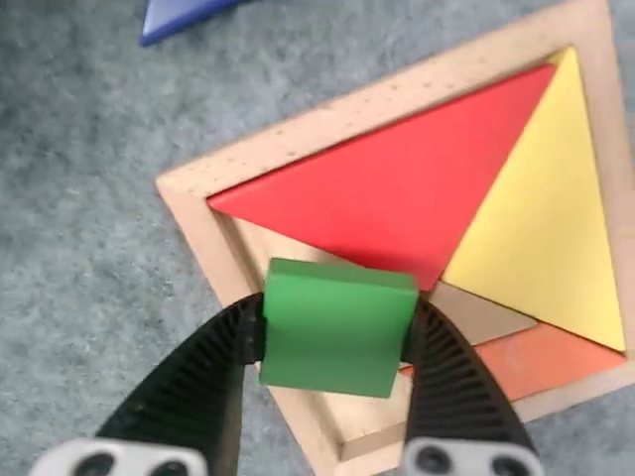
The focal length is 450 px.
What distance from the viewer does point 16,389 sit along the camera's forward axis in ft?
0.485

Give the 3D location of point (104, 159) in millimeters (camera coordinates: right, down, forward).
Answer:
(-59, -21, 129)

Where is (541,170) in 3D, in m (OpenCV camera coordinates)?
(0.065, -0.018, 0.128)

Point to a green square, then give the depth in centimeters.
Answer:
[337,328], 11.6 centimeters

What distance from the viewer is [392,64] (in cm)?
12.7

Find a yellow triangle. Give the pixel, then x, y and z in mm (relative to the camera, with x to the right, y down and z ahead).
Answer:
(536,219), at (66, -4, 133)

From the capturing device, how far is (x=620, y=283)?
0.466ft

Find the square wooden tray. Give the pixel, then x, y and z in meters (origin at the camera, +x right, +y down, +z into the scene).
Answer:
[190, 198], at (-0.034, -0.009, 0.127)

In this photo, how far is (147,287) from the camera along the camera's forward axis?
0.141m

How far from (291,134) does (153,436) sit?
0.079 meters

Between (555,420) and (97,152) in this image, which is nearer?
(97,152)

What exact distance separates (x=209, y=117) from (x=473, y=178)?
0.077 metres

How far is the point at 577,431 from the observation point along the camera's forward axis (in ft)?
0.575

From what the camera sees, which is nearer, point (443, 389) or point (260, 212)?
point (443, 389)

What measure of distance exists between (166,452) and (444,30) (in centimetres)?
12.2

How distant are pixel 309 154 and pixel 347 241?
28 millimetres

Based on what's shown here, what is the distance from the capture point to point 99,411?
15.4 centimetres

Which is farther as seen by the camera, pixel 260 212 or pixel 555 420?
pixel 555 420

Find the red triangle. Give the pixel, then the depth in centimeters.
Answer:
[387,189], 12.8 centimeters

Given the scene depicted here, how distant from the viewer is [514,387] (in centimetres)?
15.6

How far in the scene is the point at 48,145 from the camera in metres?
0.127
